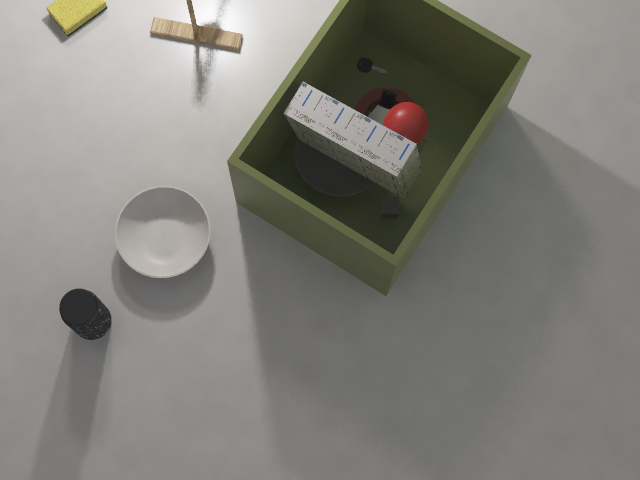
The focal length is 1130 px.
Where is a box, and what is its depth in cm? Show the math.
Position in the image: (354, 139)
Edge pixels: (289, 103), (417, 175)
Size in pixels = sqrt((417 - 289)^2 + (175 - 103)^2) = 147 px
Actual size: about 23.8 cm
Distance from the camera = focal length * actual size / size in pixels = 1130 * 23.8 / 147 = 183.0 cm
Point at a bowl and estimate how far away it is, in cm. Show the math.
Position in the image: (162, 231)
Edge pixels: (115, 232), (210, 232)
Size in pixels = 210 - 115 = 95 px
Actual size: about 15.7 cm
Distance from the camera = focal length * actual size / size in pixels = 1130 * 15.7 / 95 = 186.7 cm
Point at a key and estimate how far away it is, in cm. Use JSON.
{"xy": [368, 66], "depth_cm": 197.0}
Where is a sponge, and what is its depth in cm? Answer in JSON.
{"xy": [75, 13], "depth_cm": 196.8}
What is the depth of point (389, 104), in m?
1.893
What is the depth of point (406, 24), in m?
1.878
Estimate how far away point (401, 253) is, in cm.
166.6
